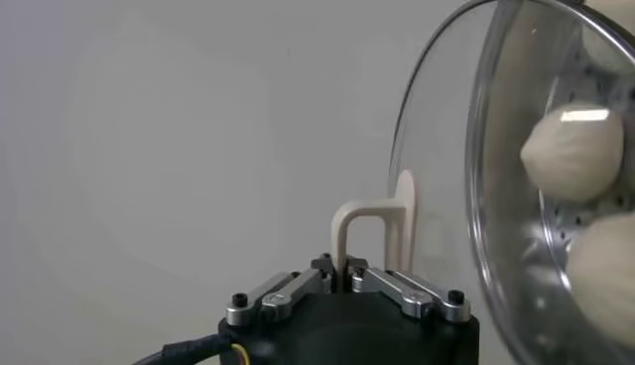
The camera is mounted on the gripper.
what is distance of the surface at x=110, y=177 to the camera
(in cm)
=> About 59.6 cm
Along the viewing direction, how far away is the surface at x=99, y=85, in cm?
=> About 58.1 cm
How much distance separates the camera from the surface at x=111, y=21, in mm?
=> About 568 mm
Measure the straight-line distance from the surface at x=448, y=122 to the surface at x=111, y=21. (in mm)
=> About 609 mm
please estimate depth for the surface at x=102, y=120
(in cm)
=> About 58.7 cm
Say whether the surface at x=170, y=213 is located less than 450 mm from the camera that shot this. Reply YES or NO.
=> NO
